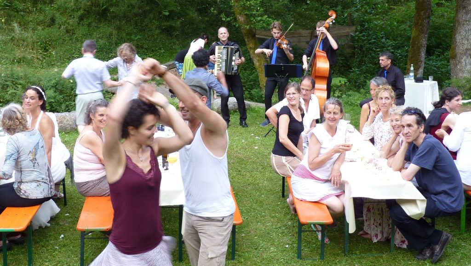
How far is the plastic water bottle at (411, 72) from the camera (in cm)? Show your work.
Edge pixels: (411, 63), (411, 79)
Actual span ≈ 31.0 cm
Apparent span = 79 - 63 = 16 px
Focal length ≈ 480 px
Depth = focal length × actual span / apparent span = 480 × 31.0 / 16 = 930.0 cm
